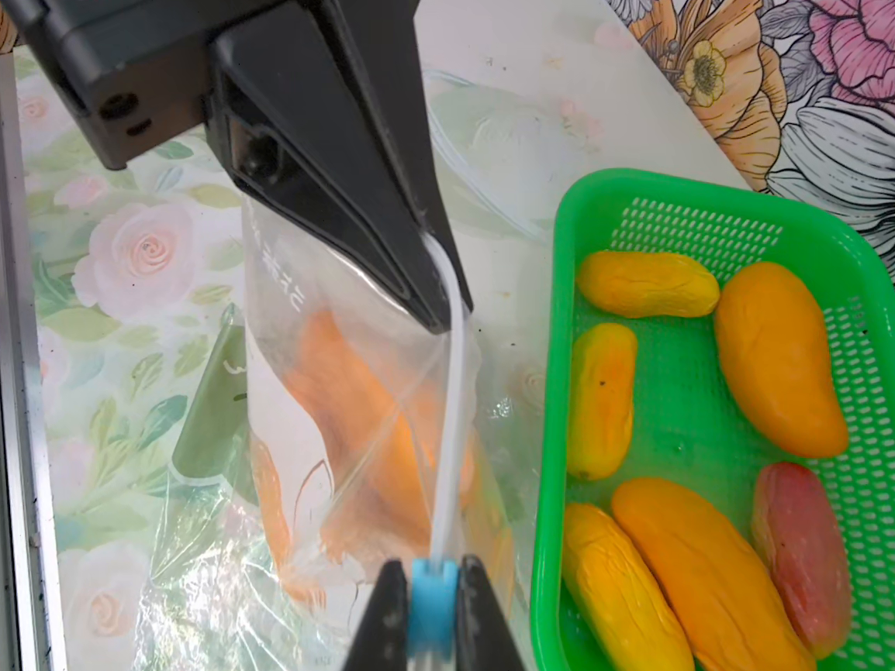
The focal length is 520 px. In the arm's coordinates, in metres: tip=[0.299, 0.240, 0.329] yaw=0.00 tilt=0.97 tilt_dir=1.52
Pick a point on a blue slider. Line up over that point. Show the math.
Blue slider: pixel (433, 608)
Spot straight below the gripper: (432, 580)
Offset right in the picture ≈ 0.000 m
Offset up in the picture ≈ -0.004 m
Picture right, in the arm's axes = (cos(yaw), sin(yaw)) = (cos(0.00), sin(0.00)) = (1.000, 0.000)
Picture up, in the arm's axes = (-sin(yaw), cos(yaw)) = (0.000, 1.000)
Move = offset right × picture right + offset up × picture up = 0.000 × (1.000, 0.000) + (-0.004) × (0.000, 1.000) = (0.000, -0.004) m
New position = tip + move = (0.299, 0.240) + (0.000, -0.004) = (0.299, 0.236) m
Distance to move = √(0.000² + (-0.004)²) = 0.004 m
Lined up to begin with (within 0.02 m)? 0.004 < 0.02, so yes
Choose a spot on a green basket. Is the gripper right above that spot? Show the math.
Green basket: pixel (705, 190)
Spot straight below the gripper: (432, 580)
Offset right in the picture ≈ 0.246 m
Offset up in the picture ≈ 0.273 m
Picture right, in the arm's axes = (cos(yaw), sin(yaw)) = (cos(0.00), sin(0.00)) = (1.000, 0.000)
Picture up, in the arm's axes = (-sin(yaw), cos(yaw)) = (0.000, 1.000)
Move = offset right × picture right + offset up × picture up = 0.246 × (1.000, 0.000) + 0.273 × (0.000, 1.000) = (0.246, 0.273) m
New position = tip + move = (0.299, 0.240) + (0.246, 0.273) = (0.545, 0.513) m
Distance to move = √(0.246² + 0.273²) = 0.367 m
Lined up (within 0.02 m)? 0.367 ≥ 0.02, so no
